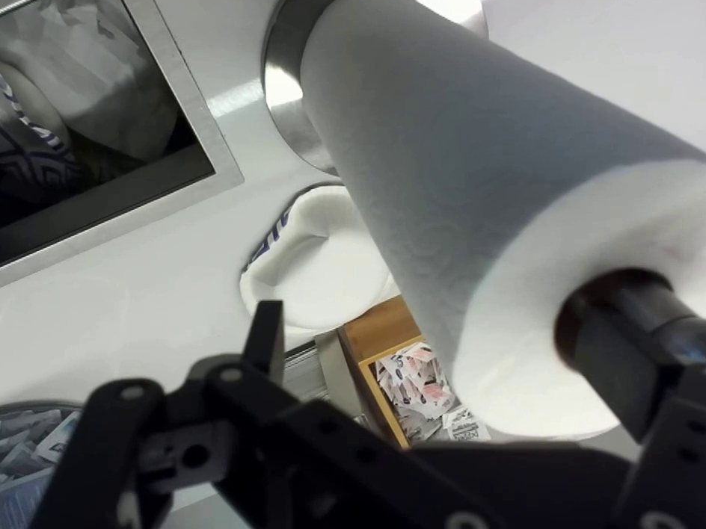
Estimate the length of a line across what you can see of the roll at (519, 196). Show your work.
Real size: about 10.2 cm
Edge pixels: (438, 354), (577, 87)
Size in pixels = sqrt((577 - 438)^2 + (354 - 87)^2) = 301 px
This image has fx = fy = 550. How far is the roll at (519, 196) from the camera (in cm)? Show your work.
Depth = focal length * real size / size in pixels = 550 * 10.2 / 301 = 18.6 cm
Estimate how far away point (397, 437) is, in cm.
56.1
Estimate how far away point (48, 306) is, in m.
0.465
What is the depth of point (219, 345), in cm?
52.7
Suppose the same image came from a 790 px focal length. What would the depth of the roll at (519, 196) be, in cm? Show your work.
Depth = focal length * real size / size in pixels = 790 * 10.2 / 301 = 26.8 cm
